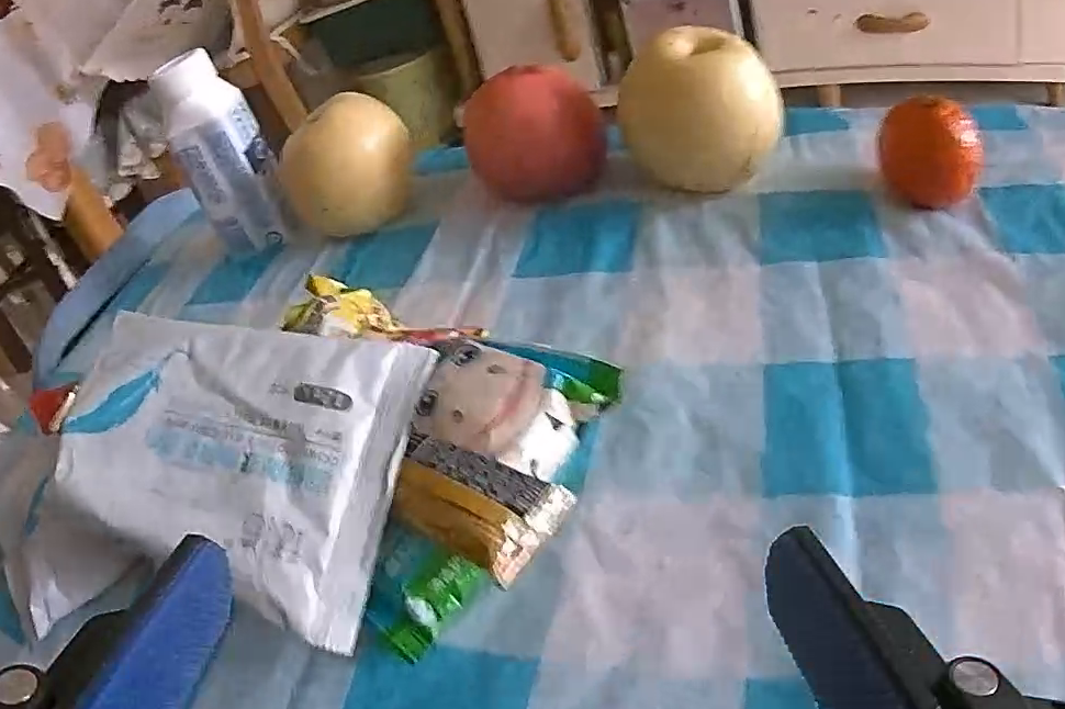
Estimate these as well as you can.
### Not the length, the width: how wide is the red apple seen at x=531, y=128 (mm)?
72 millimeters

